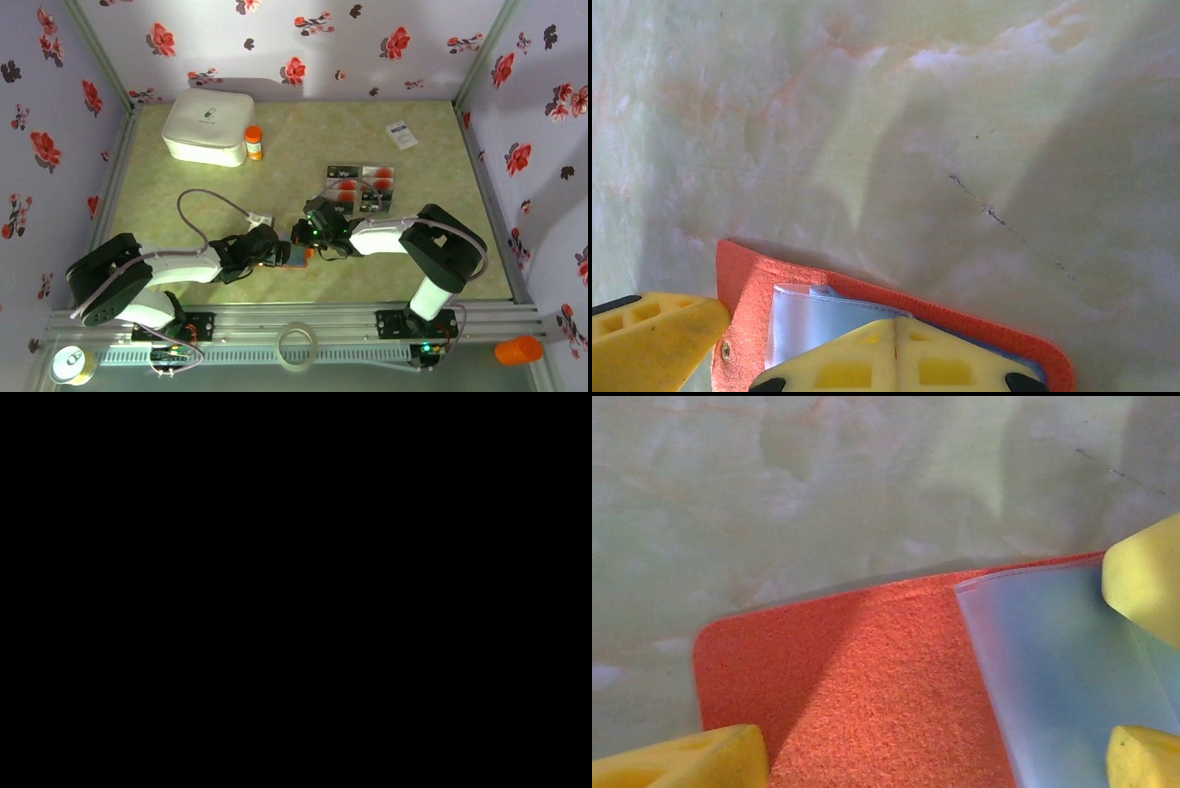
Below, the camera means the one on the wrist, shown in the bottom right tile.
Left or right of the claw is the card holder at (866, 698)?
a. right b. left
b. left
Along the approach vector, what's the offset from the TCP to the card holder at (866, 698)?
0.8 centimeters
